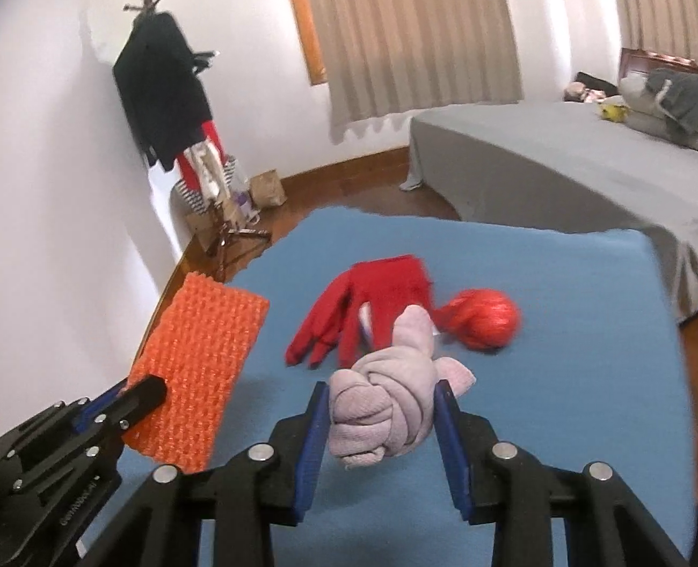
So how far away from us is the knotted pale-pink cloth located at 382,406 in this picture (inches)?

4.1 in.

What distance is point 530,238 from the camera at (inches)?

15.6 in.

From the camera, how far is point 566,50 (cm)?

197.8 cm.

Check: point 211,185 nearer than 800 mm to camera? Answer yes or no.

No.

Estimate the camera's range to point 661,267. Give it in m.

0.299 m.

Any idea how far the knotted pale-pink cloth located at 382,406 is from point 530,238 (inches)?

15.3 in.

